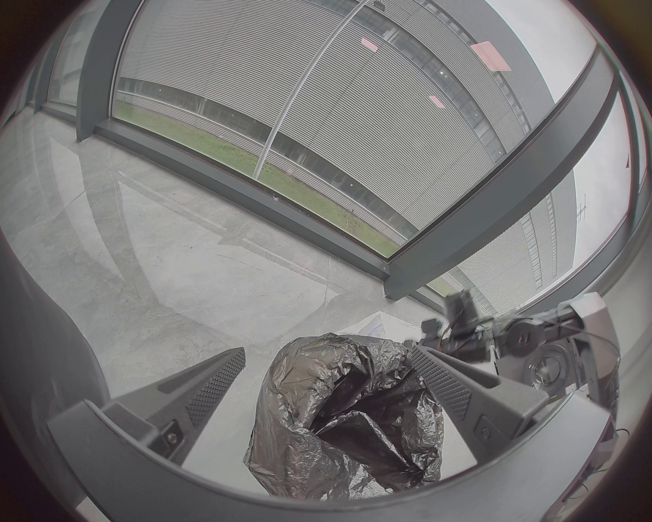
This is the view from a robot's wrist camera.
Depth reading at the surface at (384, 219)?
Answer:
About 59.1 cm from the camera.
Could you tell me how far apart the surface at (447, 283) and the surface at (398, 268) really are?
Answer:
41.4 cm or so.
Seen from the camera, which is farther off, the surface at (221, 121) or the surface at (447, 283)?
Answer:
I think the surface at (447, 283).
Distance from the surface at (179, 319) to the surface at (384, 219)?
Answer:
The distance is about 63.8 cm.
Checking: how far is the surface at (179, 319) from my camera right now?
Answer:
25.9 cm, roughly.
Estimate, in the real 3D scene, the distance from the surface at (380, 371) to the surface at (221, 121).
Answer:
They're about 68.4 cm apart.
